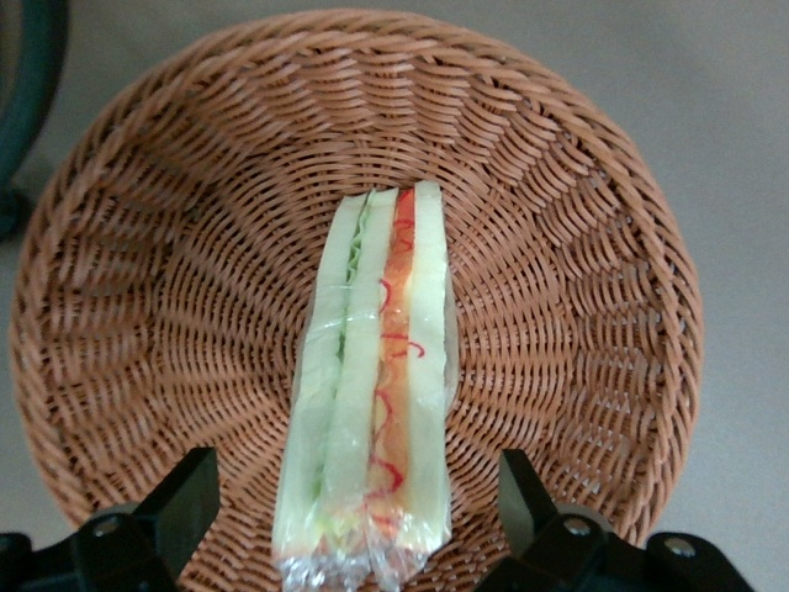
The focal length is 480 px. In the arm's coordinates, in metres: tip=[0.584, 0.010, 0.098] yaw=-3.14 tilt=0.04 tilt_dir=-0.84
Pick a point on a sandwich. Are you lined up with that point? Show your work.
Sandwich: pixel (370, 395)
Going straight down, the gripper lands at: (362, 455)
Gap right in the picture ≈ 0.004 m
Gap up in the picture ≈ 0.025 m
Picture right, in the arm's axes = (cos(yaw), sin(yaw)) = (cos(-3.14), sin(-3.14)) = (-1.000, -0.002)
Picture up, in the arm's axes = (-sin(yaw), cos(yaw)) = (0.002, -1.000)
Move = gap right * picture right + gap up * picture up = 0.004 * (-1.000, -0.002) + 0.025 * (0.002, -1.000) = (-0.004, -0.025) m
New position = tip + move = (0.584, 0.010) + (-0.004, -0.025) = (0.580, -0.015) m
Distance to move = sqrt((-0.004)^2 + (-0.025)^2) = 0.025 m
Lined up (within 0.02 m)? 0.025 >= 0.02, so no
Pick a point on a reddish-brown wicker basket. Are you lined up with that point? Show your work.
Reddish-brown wicker basket: pixel (160, 271)
Going straight down, the gripper lands at: (362, 455)
Gap right in the picture ≈ -0.110 m
Gap up in the picture ≈ 0.058 m
Picture right, in the arm's axes = (cos(yaw), sin(yaw)) = (cos(-3.14), sin(-3.14)) = (-1.000, -0.002)
Picture up, in the arm's axes = (-sin(yaw), cos(yaw)) = (0.002, -1.000)
Move = gap right * picture right + gap up * picture up = -0.110 * (-1.000, -0.002) + 0.058 * (0.002, -1.000) = (0.110, -0.058) m
New position = tip + move = (0.584, 0.010) + (0.110, -0.058) = (0.694, -0.048) m
Distance to move = sqrt(0.110^2 + (-0.058)^2) = 0.124 m
Lined up (within 0.02 m)? 0.124 >= 0.02, so no
